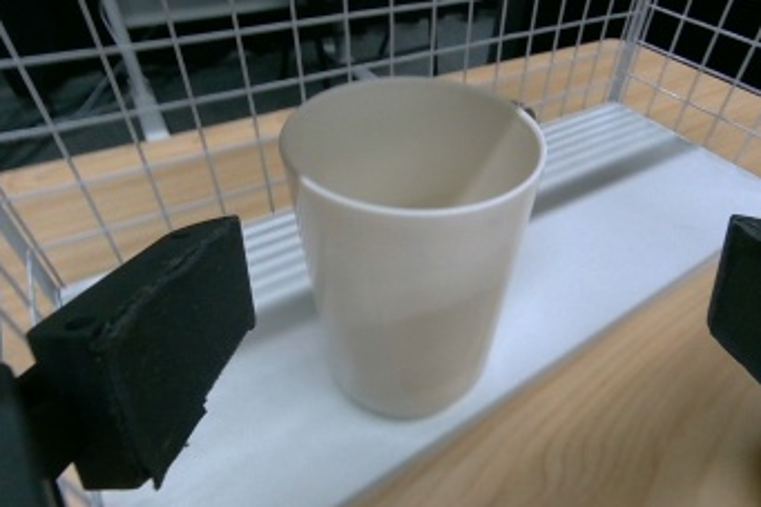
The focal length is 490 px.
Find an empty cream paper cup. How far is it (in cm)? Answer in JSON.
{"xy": [413, 246], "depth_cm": 11.5}
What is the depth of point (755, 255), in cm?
7.6
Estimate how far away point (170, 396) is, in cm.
6.5
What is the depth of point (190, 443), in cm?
16.5
